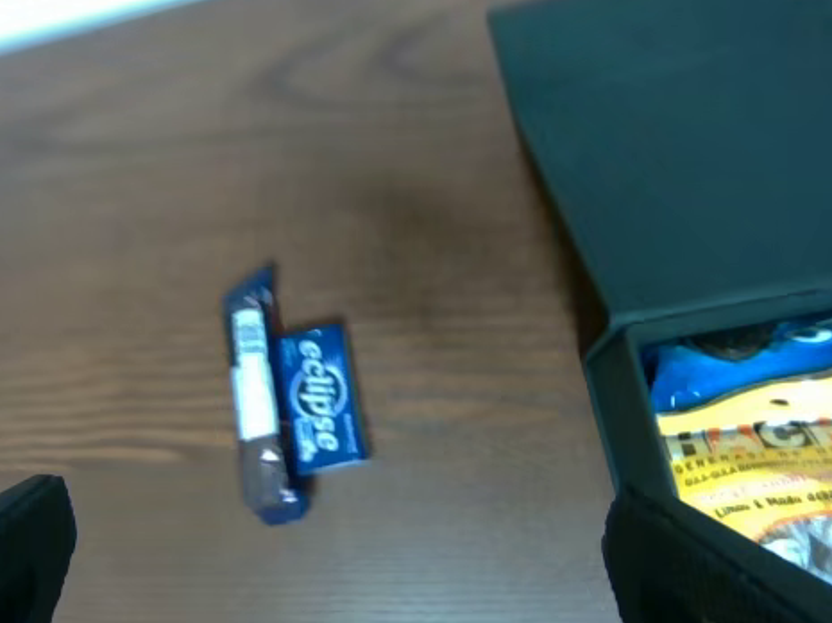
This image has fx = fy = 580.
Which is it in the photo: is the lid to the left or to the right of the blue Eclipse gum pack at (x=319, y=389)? right
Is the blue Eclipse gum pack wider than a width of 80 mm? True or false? false
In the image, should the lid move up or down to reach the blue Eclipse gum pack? down
